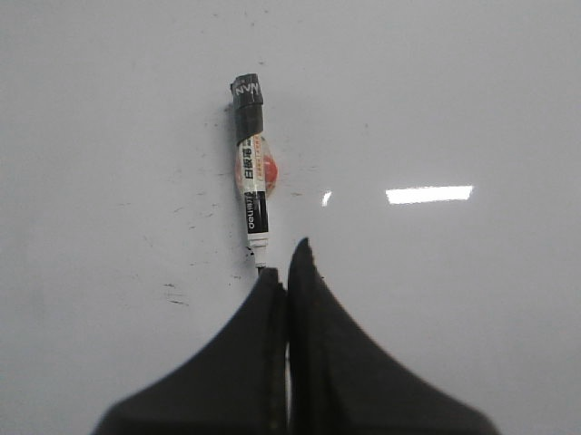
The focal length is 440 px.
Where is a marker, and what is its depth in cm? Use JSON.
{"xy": [251, 168], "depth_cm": 29.0}
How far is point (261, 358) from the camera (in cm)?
7.5
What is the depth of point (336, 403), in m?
0.063
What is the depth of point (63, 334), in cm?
31.0
